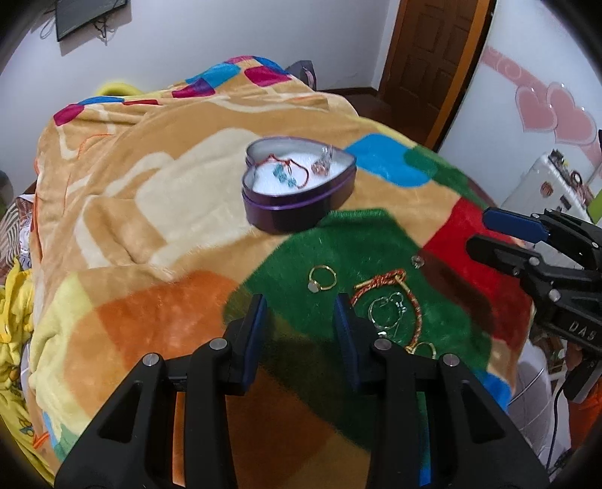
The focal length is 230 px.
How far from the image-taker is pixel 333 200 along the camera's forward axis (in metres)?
0.18

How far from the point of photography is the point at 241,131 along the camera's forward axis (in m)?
0.25

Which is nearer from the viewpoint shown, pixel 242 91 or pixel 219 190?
pixel 219 190

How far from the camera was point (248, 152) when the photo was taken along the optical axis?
194mm

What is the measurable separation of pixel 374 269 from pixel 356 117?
0.855 ft

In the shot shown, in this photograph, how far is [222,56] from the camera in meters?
0.94

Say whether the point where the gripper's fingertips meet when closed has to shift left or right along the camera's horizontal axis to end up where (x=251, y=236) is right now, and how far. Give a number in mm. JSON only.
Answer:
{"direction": "left", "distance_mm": 37}

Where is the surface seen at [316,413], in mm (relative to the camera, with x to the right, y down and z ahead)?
(8, 88, 95)

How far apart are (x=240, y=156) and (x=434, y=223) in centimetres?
20.7

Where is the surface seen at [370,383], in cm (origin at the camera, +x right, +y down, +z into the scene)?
(2.2, 4.5, 6.2)

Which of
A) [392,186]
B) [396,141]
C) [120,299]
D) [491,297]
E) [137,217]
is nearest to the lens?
[120,299]

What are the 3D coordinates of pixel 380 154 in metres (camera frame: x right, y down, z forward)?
(0.092, -0.103, 0.247)

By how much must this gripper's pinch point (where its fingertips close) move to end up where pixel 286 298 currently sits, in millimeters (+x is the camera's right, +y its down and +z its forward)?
(-9, 1, 13)

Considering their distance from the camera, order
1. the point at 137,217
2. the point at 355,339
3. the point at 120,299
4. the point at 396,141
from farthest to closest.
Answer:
the point at 396,141 → the point at 137,217 → the point at 120,299 → the point at 355,339

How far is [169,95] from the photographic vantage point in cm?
48.2

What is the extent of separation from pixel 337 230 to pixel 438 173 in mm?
175

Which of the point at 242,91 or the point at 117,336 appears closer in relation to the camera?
the point at 117,336

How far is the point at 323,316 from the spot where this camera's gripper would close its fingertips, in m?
0.02

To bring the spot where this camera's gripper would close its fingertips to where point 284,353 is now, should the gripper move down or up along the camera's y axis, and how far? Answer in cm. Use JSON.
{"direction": "down", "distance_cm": 2.7}

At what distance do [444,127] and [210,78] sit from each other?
3.414 ft

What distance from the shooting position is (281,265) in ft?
0.52

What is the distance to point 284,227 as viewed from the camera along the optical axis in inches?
6.70

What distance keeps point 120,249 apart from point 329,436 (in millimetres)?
197

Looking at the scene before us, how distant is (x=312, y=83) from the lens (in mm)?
1151

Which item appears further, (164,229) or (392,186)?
(392,186)

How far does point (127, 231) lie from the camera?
0.536 ft

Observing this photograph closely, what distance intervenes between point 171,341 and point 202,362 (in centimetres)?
5.2
